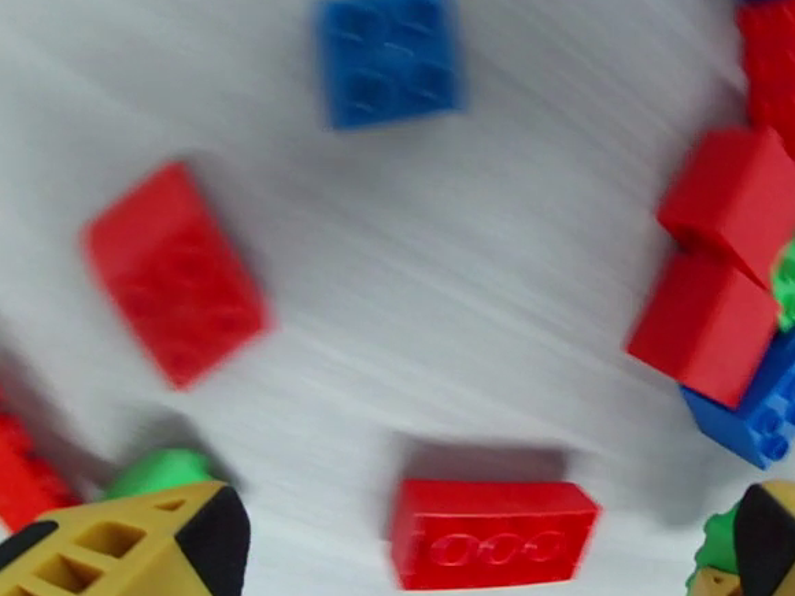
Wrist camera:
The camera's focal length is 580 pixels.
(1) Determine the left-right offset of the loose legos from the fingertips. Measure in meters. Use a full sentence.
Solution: Measured left/right from the fingertips, the loose legos sits 0.004m to the right.
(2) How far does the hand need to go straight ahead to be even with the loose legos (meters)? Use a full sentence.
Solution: Along where the gripper points, the separation between its tips and the loose legos is 0.048m.
